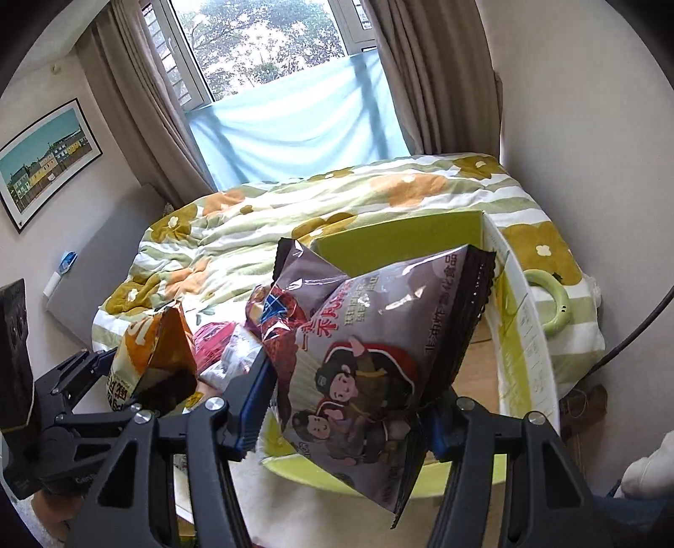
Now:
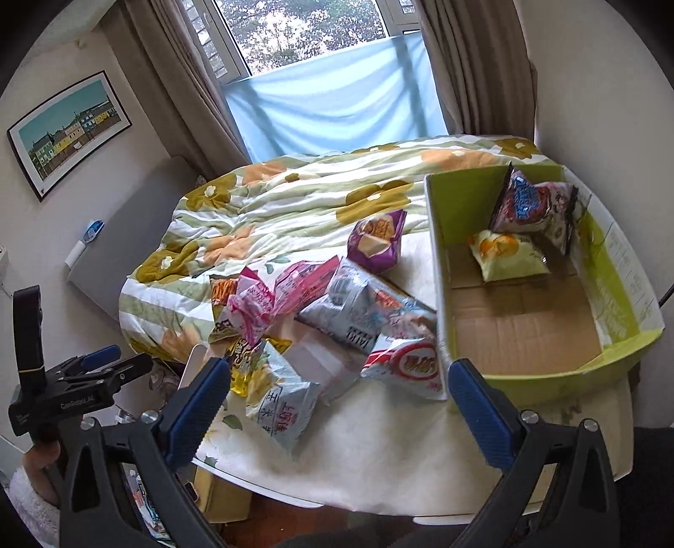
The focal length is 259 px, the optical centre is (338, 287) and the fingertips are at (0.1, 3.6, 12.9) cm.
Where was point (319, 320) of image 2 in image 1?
[213, 383]
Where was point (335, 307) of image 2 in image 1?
[221, 375]
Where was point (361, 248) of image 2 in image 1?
[252, 317]
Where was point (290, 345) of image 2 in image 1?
[201, 398]
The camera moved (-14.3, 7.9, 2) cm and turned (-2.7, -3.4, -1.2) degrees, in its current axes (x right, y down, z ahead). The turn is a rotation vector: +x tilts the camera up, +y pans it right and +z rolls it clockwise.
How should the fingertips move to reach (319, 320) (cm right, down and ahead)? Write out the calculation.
In image 1: (213, 383)
Lens distortion: too large to triangulate
Depth ~ 32.3 cm
Right of the camera = (x - centre x) * depth / focal length = (319 - 338) * 32.3 / 259 = -2.4 cm
Down from the camera = (y - centre y) * depth / focal length = (320 - 287) * 32.3 / 259 = 4.1 cm
From the fingertips = (right, down, depth) - fingertips = (-2.4, 4.1, 32.3) - (0.1, 3.6, 12.9) = (-2.5, 0.5, 19.4) cm
Would closing now pinch that exact spot? no
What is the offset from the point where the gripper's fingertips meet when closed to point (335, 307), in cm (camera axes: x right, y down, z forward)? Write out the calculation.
In image 1: (221, 375)
Lens distortion: too large to triangulate
Depth ~ 31.3 cm
Right of the camera = (x - centre x) * depth / focal length = (335 - 338) * 31.3 / 259 = -0.4 cm
Down from the camera = (y - centre y) * depth / focal length = (307 - 287) * 31.3 / 259 = 2.4 cm
From the fingertips = (right, down, depth) - fingertips = (-0.4, 2.4, 31.3) - (0.1, 3.6, 12.9) = (-0.5, -1.2, 18.4) cm
Would closing now pinch that exact spot? no
